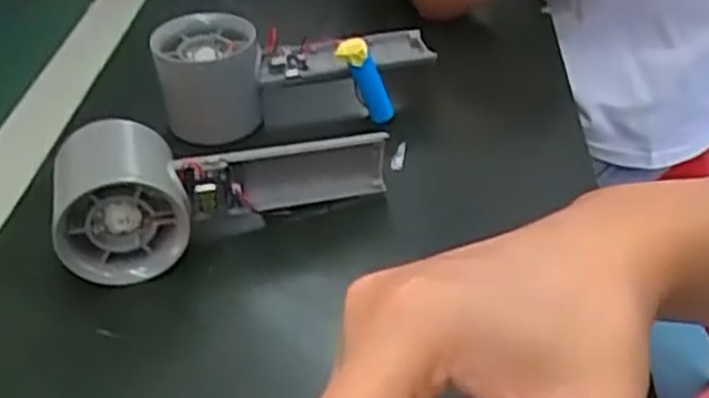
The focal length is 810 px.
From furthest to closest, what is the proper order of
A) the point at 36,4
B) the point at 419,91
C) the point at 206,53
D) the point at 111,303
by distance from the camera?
1. the point at 36,4
2. the point at 419,91
3. the point at 206,53
4. the point at 111,303

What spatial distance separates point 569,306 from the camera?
9.11 inches

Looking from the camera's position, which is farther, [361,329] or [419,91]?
[419,91]

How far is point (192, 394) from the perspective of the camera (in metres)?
0.369

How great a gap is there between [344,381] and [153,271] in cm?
18.1

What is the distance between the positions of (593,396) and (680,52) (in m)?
0.511

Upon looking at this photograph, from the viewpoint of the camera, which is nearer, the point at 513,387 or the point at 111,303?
the point at 513,387

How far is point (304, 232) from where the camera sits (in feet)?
1.337

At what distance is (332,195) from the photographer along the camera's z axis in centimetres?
41.0

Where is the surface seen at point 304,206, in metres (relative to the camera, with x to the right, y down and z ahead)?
(-0.025, 0.004, 0.407)

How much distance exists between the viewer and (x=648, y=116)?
2.280 feet

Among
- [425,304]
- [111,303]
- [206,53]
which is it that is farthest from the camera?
[206,53]

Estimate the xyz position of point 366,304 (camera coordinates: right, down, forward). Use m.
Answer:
(0.003, 0.029, 0.225)

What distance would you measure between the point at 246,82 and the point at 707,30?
1.369 feet

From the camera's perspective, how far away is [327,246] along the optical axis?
1.352 feet

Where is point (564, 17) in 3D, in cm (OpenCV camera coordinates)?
(16.5, -14.3, 63.6)

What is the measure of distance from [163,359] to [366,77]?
7.37 inches

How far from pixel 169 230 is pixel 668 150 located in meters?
0.529

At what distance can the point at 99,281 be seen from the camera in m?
0.367

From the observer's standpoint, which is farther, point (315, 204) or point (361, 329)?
point (315, 204)

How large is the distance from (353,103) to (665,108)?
355 mm

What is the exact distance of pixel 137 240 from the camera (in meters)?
0.372

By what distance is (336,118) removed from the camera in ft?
1.560
